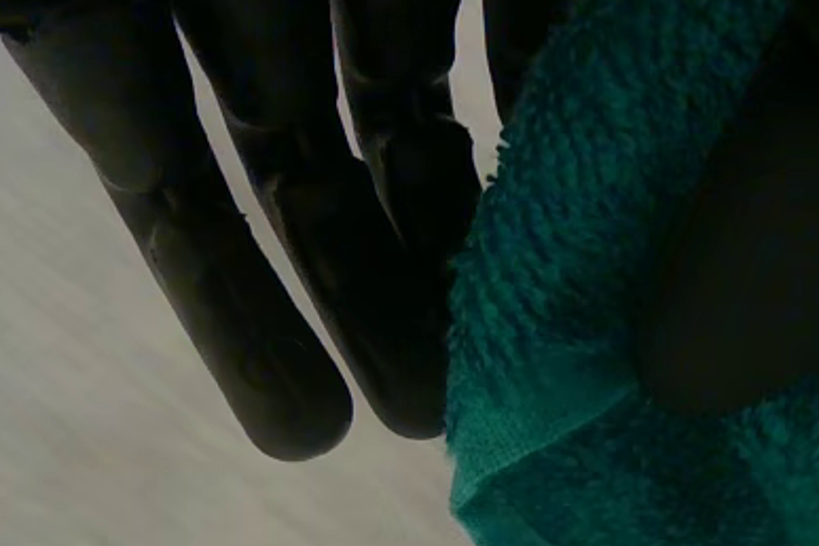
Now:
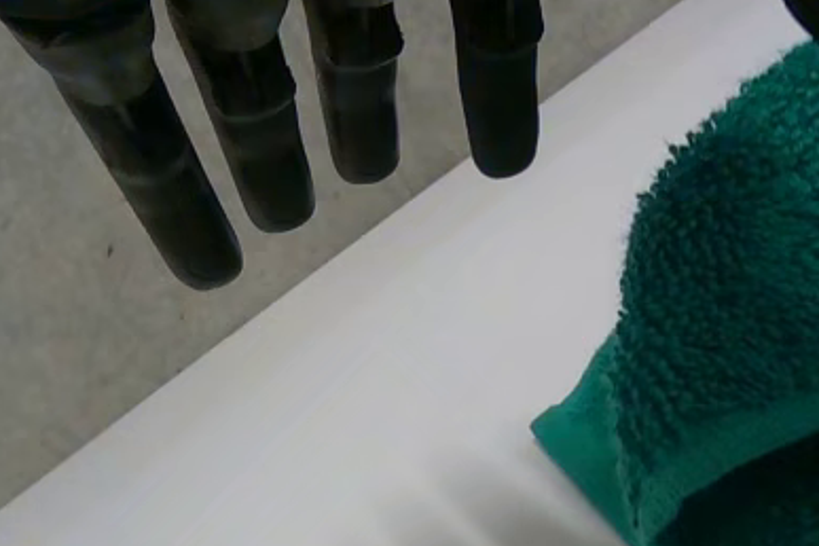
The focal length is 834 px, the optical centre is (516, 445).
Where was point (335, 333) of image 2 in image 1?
out of view
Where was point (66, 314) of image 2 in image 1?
out of view
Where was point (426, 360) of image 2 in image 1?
out of view
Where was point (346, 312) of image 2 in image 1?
out of view
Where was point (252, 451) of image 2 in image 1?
out of view
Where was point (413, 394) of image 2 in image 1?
out of view
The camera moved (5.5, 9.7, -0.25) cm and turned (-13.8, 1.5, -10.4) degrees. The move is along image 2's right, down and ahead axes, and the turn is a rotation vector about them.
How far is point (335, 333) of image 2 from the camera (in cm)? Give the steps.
Same point in image 1: out of view, so can't triangulate
Depth: about 49.5 cm
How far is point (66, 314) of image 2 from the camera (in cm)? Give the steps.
Same point in image 1: out of view, so can't triangulate
Depth: about 60.0 cm
